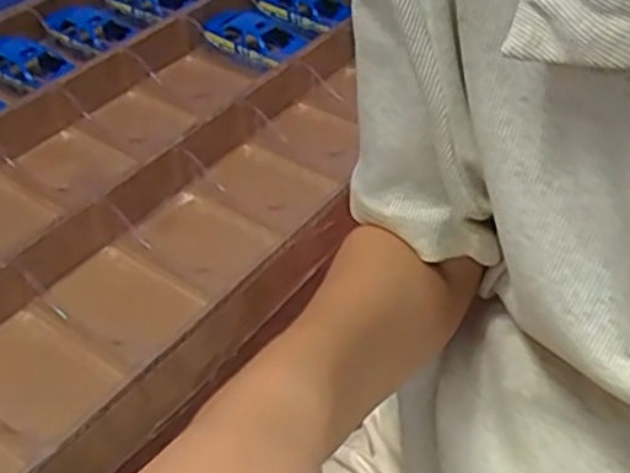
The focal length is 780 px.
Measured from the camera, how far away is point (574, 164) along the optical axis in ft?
0.917

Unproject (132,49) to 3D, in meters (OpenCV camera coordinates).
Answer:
(-0.182, -0.186, 0.786)

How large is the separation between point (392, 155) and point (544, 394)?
13.9 centimetres

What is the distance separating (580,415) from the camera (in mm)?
365

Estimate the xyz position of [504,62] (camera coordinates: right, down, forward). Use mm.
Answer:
(70, -65, 284)

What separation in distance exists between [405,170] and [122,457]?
277 millimetres

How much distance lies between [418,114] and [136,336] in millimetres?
315

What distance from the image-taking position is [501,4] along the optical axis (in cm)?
27.5

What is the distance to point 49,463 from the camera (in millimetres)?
455

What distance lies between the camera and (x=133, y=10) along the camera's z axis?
910 millimetres

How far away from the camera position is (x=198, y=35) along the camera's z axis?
2.801 feet

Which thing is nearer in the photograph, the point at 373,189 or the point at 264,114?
the point at 373,189

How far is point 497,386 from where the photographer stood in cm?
40.1

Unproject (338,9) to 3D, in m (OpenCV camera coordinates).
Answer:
(0.026, -0.256, 0.872)

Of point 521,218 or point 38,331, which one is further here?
point 38,331

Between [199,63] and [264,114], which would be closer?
[264,114]

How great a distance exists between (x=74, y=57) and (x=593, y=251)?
69.3cm

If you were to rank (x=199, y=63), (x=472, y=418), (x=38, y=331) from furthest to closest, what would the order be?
(x=199, y=63), (x=38, y=331), (x=472, y=418)

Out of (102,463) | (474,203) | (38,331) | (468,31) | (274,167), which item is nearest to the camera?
(468,31)

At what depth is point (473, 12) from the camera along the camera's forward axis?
11.10 inches

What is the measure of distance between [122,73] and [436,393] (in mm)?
512

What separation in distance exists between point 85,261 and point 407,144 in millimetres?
359

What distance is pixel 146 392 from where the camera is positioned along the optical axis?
504mm
